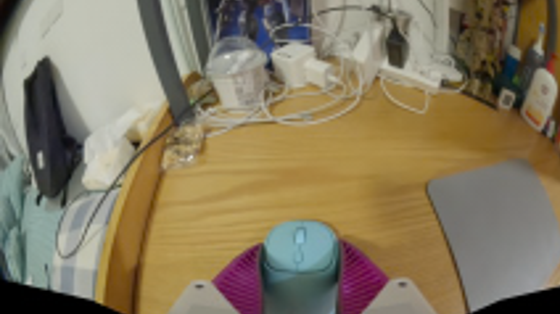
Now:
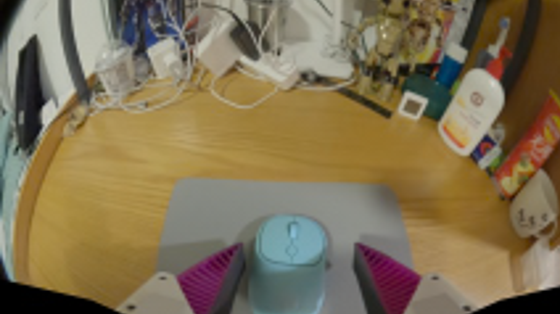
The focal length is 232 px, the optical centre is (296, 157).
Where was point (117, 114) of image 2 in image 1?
[266, 130]
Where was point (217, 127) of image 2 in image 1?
[416, 132]
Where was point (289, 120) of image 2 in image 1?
[456, 119]
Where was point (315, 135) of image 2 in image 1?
[478, 130]
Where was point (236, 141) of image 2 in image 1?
[439, 141]
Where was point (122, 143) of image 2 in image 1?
[318, 162]
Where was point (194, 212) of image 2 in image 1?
[457, 207]
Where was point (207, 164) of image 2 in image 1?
[436, 165]
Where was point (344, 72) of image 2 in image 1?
[457, 76]
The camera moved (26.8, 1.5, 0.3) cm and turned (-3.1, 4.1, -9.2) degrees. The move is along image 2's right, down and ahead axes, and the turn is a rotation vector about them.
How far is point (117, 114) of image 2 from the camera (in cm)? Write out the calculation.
Match in image 1: (266, 130)
Lens distortion: too large to triangulate
Depth by eye: about 31.4 cm
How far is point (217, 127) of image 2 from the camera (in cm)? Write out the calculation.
Match in image 1: (416, 132)
Lens distortion: too large to triangulate
Depth by eye: about 31.1 cm
